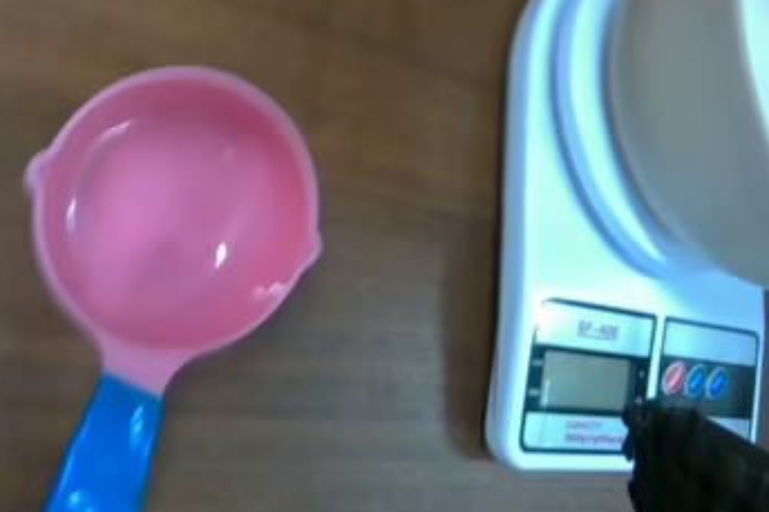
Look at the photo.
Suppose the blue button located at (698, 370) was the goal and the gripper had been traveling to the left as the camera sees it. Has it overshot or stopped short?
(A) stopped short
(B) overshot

(B)

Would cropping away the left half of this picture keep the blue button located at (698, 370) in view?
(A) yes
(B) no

(A)

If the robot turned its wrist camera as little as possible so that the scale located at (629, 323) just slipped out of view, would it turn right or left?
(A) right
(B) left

(B)

